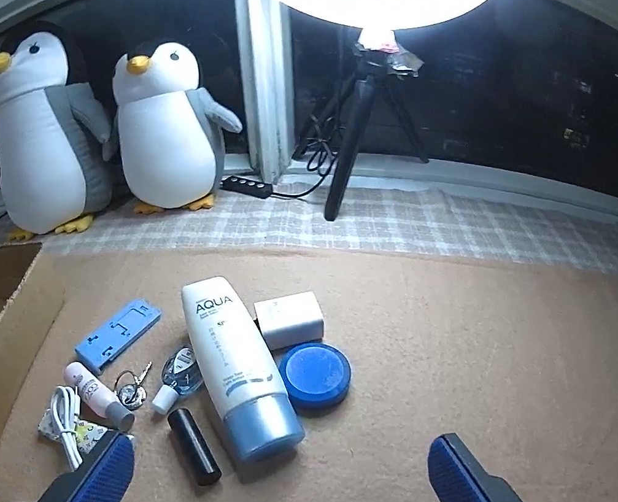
Along the viewing direction, how far away is the point at <458, 416>?
Answer: 8.9 in
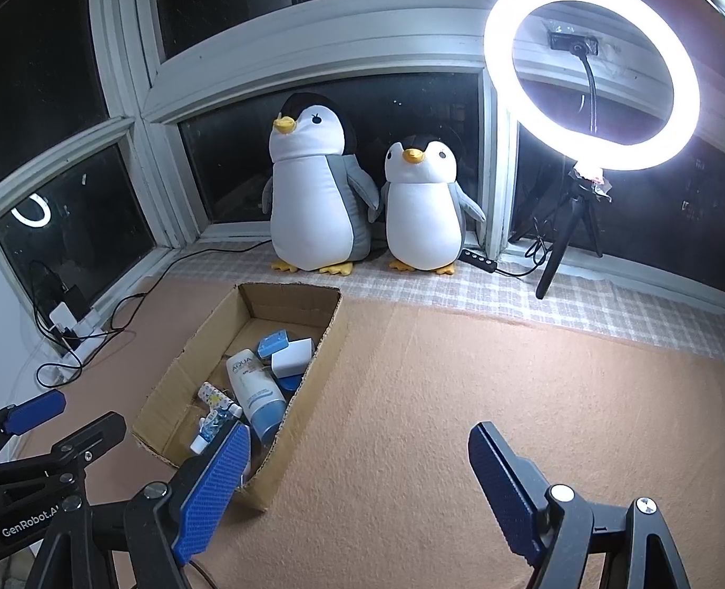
Along the viewing direction, how far away is the open cardboard box at pixel <183, 361>?
Answer: 13.4 in
